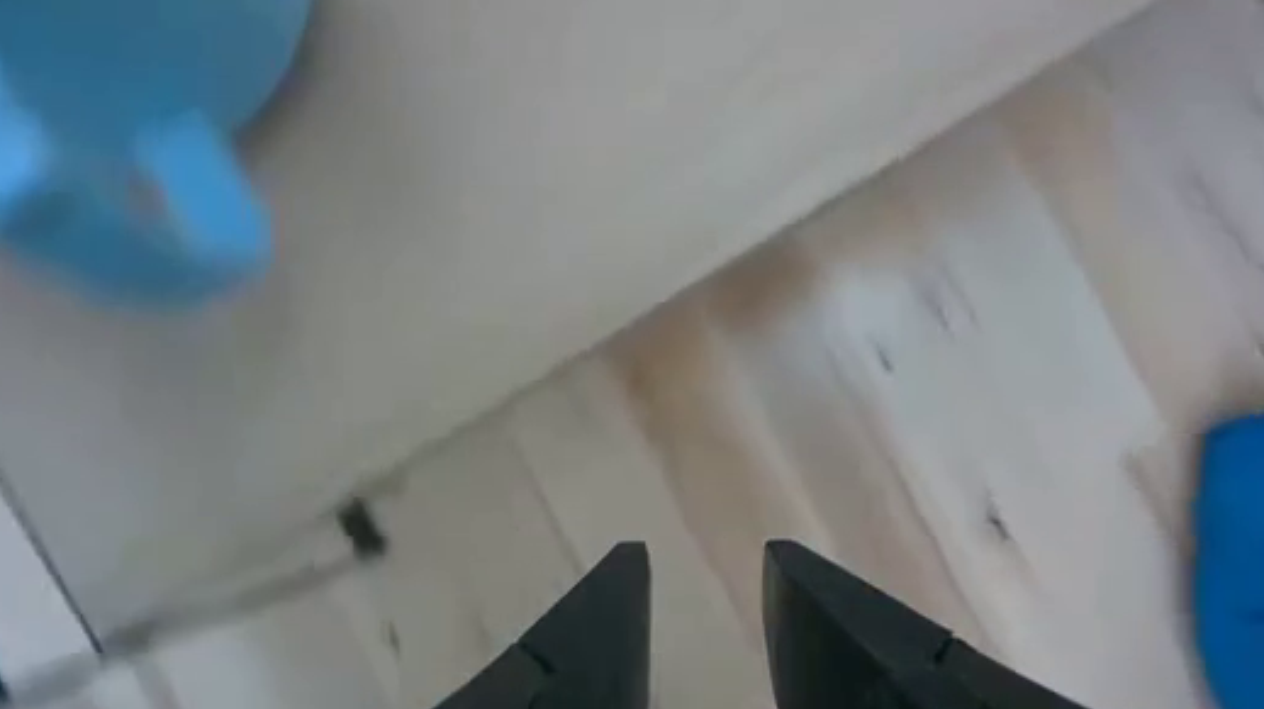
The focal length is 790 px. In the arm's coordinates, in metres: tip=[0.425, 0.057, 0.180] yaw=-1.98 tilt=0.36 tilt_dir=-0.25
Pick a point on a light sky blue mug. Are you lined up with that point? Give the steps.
Light sky blue mug: at (54, 101)
Going straight down, the gripper lands at: (688, 479)
Error right in the picture ~ -0.086 m
Error up in the picture ~ 0.062 m
Picture right, in the arm's axes = (cos(yaw), sin(yaw)) = (cos(-1.98), sin(-1.98)) = (-0.398, -0.917)
Picture up, in the arm's axes = (-sin(yaw), cos(yaw)) = (0.917, -0.398)
Move = error right * picture right + error up * picture up = -0.086 * (-0.398, -0.917) + 0.062 * (0.917, -0.398) = (0.091, 0.054) m
Goal = tip + move = (0.425, 0.057) + (0.091, 0.054) = (0.516, 0.111) m
Distance to move = sqrt(0.091**2 + 0.054**2) = 0.106 m
Lined up (within 0.02 m)? 0.106 >= 0.02, so no
